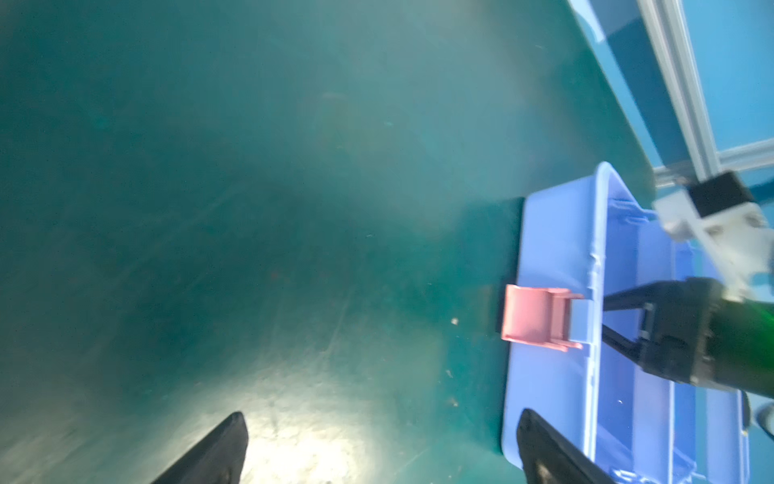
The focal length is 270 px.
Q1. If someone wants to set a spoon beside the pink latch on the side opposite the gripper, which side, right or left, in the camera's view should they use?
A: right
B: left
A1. A

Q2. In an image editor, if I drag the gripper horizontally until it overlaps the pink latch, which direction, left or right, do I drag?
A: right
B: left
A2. A

